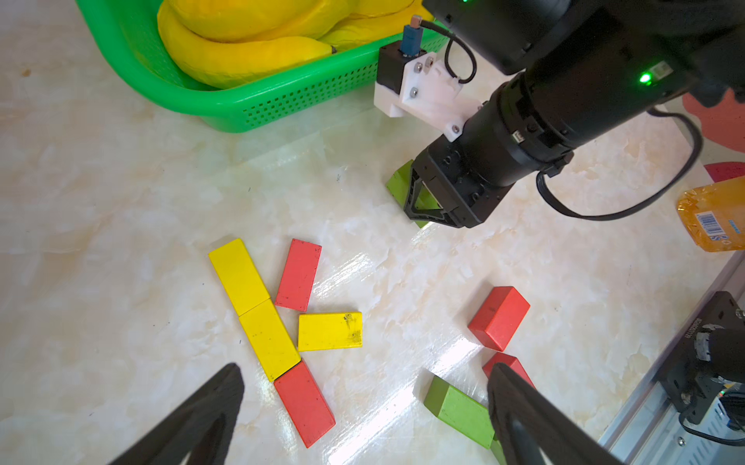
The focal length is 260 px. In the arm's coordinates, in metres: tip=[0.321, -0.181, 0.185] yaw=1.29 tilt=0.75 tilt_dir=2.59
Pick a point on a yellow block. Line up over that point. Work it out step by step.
Yellow block: at (329, 331)
Spot straight below the gripper: (328, 327)
Gap right in the image ≈ 0.001 m
Gap up in the image ≈ -0.003 m
Image right, in the arm's axes = (cos(yaw), sin(yaw)) = (cos(1.29), sin(1.29)) = (0.277, 0.961)
Image up, in the arm's axes = (-sin(yaw), cos(yaw)) = (-0.961, 0.277)
Move = gap right * image right + gap up * image up = 0.001 * (0.277, 0.961) + (-0.003) * (-0.961, 0.277) = (0.003, 0.000) m
Target = tip + move = (0.321, -0.181) + (0.003, 0.000) = (0.324, -0.181) m
Distance to move = sqrt(0.003^2 + 0.000^2) = 0.003 m
Lined up already (within 0.02 m)? 0.003 < 0.02, so yes
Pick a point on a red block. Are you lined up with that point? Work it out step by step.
Red block: at (298, 275)
Spot straight below the gripper: (328, 327)
Gap right in the image ≈ -0.030 m
Gap up in the image ≈ 0.046 m
Image right, in the arm's axes = (cos(yaw), sin(yaw)) = (cos(1.29), sin(1.29)) = (0.277, 0.961)
Image up, in the arm's axes = (-sin(yaw), cos(yaw)) = (-0.961, 0.277)
Move = gap right * image right + gap up * image up = -0.030 * (0.277, 0.961) + 0.046 * (-0.961, 0.277) = (-0.053, -0.016) m
Target = tip + move = (0.321, -0.181) + (-0.053, -0.016) = (0.268, -0.197) m
Distance to move = sqrt((-0.053)^2 + (-0.016)^2) = 0.055 m
Lined up (within 0.02 m)? 0.055 >= 0.02, so no
